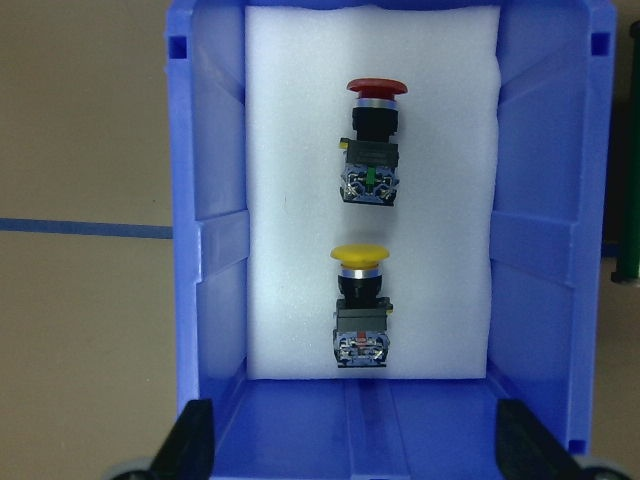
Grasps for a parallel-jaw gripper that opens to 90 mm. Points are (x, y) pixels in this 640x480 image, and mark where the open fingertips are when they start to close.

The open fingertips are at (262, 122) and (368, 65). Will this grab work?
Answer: No

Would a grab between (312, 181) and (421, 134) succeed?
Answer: Yes

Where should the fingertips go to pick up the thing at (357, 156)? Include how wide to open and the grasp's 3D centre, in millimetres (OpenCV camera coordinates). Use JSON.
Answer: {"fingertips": [[324, 142], [410, 149]], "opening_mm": 58, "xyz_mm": [30, -64, 310]}

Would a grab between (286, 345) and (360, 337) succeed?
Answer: No

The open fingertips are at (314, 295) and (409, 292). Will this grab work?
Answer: Yes

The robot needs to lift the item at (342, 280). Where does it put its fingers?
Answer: [[318, 302], [405, 300]]

